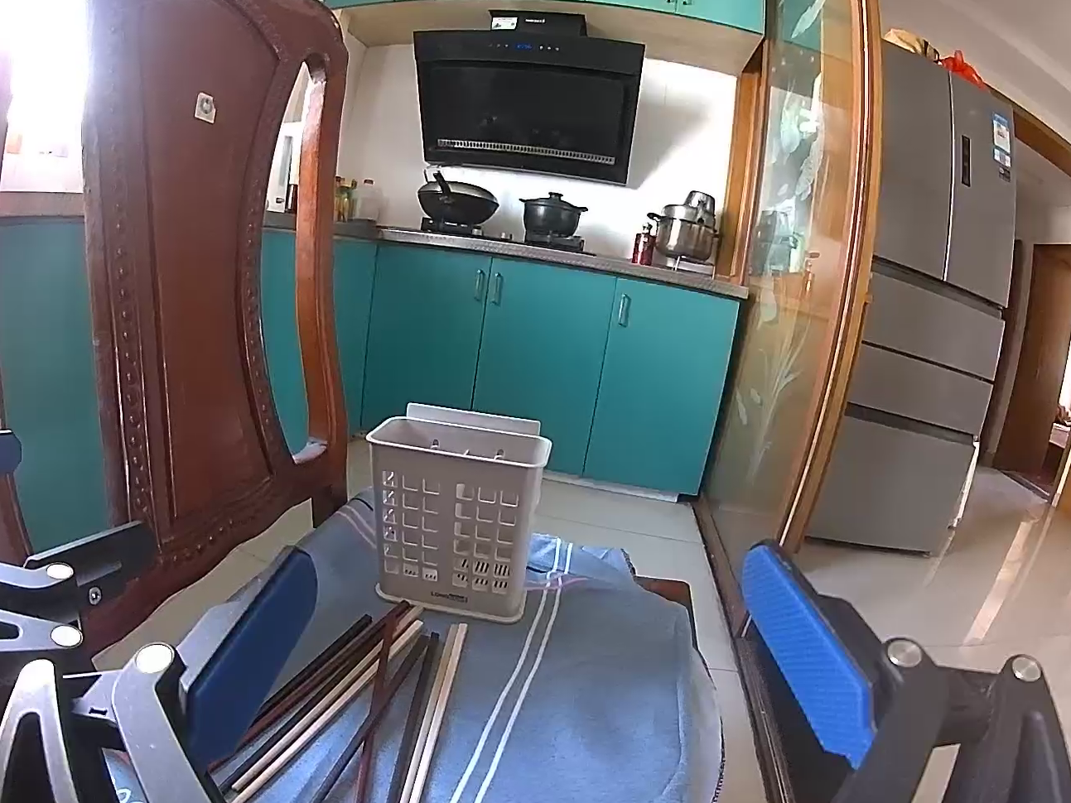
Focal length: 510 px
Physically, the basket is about eighteen centimetres in length.
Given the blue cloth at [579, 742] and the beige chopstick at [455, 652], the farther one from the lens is the beige chopstick.
